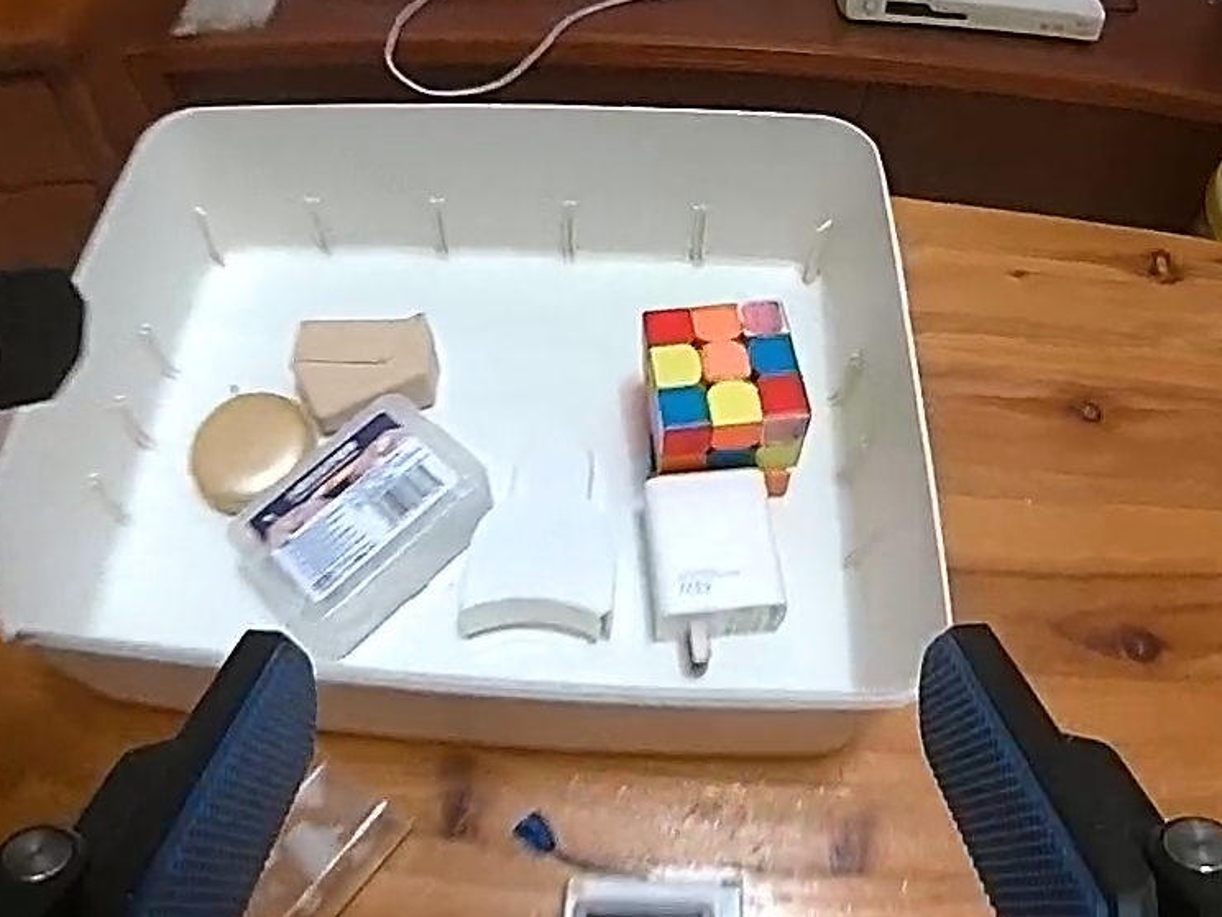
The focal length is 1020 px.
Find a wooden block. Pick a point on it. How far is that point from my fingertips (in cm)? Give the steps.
Where the fingertips would meet: at (630, 655), depth ≈ 12.9 cm
Wooden block: at (345, 360), depth ≈ 39.7 cm
Ahead = object depth - fingertip depth = 39.7 - 12.9 = 26.8 cm
Right of the fingertips ≈ -11.1 cm
Down from the fingertips ≈ -4.2 cm
Distance = √(ahead² + right² + down²) = √(26.8² + (-11.1)² + (-4.2)²) = 29.3 cm
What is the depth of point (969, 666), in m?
0.099
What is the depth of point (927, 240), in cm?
47.2
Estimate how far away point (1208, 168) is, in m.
1.092
